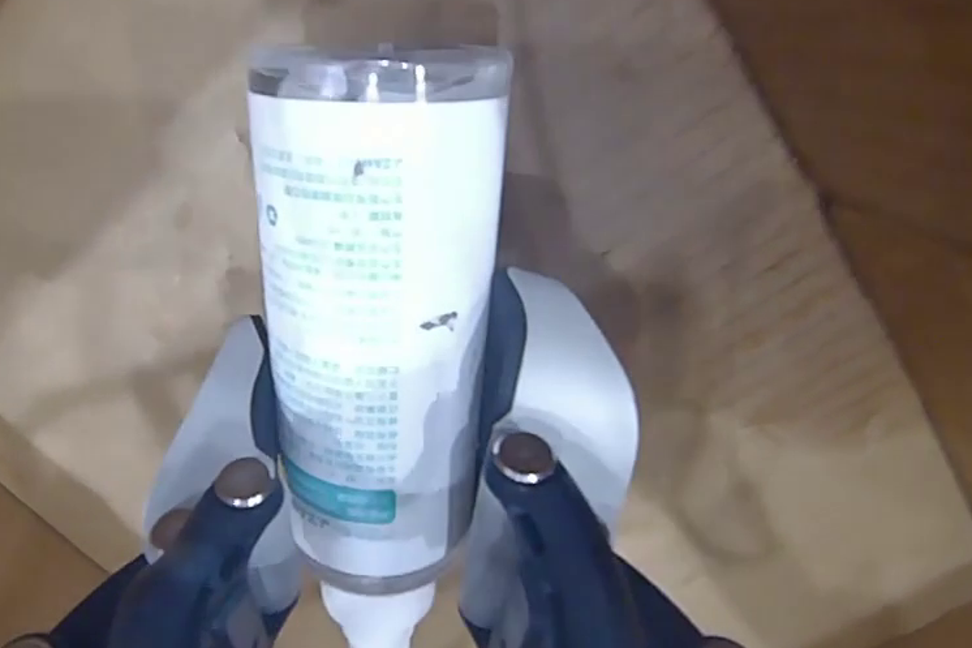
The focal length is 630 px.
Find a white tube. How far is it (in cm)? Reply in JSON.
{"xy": [371, 284], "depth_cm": 8.9}
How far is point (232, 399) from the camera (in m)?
0.105
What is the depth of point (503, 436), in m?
0.089
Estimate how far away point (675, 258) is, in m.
0.149
